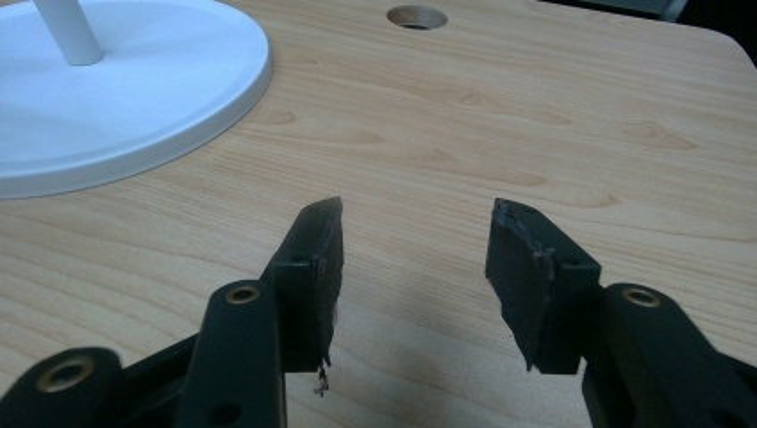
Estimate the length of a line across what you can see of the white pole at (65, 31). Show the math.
Physical span ≈ 2.0 cm
Opposite edges: (53, 38), (86, 20)
Span in pixels = √((86 - 53)² + (38 - 20)²) = 38 px
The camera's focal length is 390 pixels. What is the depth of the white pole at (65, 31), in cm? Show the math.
Distance = focal length × physical span / span in pixels = 390 × 2.0 / 38 = 20.5 cm
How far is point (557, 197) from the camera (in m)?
0.181
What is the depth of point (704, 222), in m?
0.174
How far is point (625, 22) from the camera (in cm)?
32.0
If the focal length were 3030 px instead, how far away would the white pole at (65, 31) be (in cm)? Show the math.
Distance = focal length × physical span / span in pixels = 3030 × 2.0 / 38 = 159.5 cm
